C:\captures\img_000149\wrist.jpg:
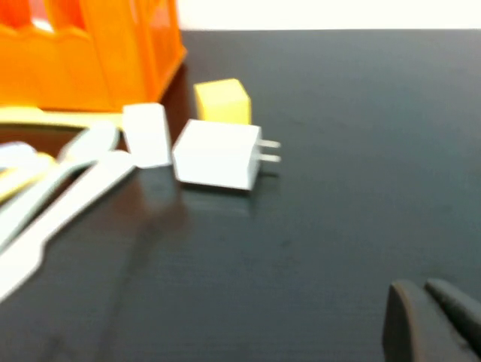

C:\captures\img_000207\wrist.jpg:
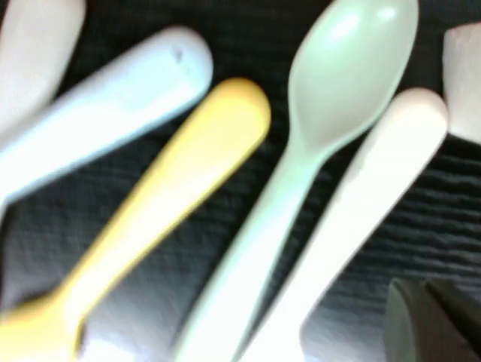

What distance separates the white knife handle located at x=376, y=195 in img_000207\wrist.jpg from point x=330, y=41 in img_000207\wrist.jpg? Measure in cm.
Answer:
It comes to 6.1 cm.
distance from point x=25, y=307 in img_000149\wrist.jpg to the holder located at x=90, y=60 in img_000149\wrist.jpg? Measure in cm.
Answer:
Approximately 19.7 cm.
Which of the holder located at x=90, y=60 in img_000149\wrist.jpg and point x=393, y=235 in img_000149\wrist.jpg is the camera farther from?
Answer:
Probably the holder located at x=90, y=60 in img_000149\wrist.jpg.
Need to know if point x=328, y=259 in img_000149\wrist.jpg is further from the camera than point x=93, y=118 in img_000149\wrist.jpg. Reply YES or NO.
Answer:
NO
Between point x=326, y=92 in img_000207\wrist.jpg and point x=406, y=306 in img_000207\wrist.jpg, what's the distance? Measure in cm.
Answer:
The distance is about 9.0 cm.
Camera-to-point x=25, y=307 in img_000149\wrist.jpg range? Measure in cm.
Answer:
The depth is 24.8 cm.
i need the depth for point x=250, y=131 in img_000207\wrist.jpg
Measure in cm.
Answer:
That's 16.7 cm.
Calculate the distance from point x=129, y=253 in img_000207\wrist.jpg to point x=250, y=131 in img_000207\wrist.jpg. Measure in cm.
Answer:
I get 6.7 cm.
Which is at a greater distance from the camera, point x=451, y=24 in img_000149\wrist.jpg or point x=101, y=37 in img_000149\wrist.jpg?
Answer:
I think point x=451, y=24 in img_000149\wrist.jpg.
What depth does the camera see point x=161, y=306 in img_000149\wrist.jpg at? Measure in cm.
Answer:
The camera is 25.0 cm from point x=161, y=306 in img_000149\wrist.jpg.
